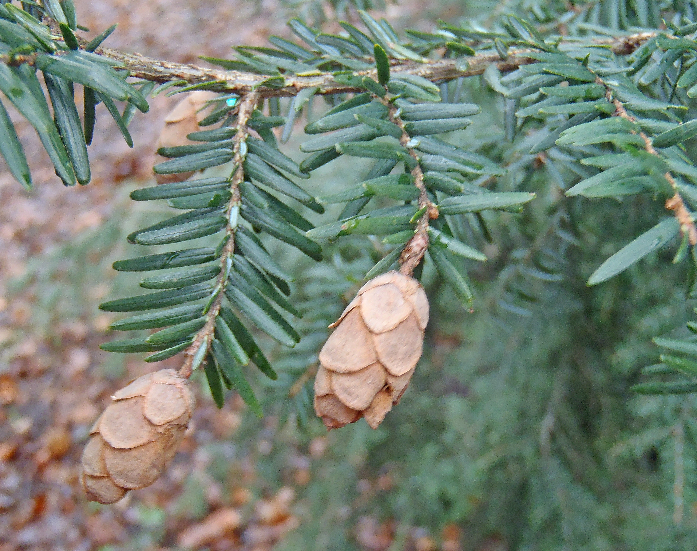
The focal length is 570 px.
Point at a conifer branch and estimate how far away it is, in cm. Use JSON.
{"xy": [327, 81], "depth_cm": 7.8}
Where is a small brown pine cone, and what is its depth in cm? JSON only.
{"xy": [371, 351], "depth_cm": 5.9}
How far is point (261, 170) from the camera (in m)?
0.075
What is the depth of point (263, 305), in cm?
7.2
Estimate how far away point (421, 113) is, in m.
0.074
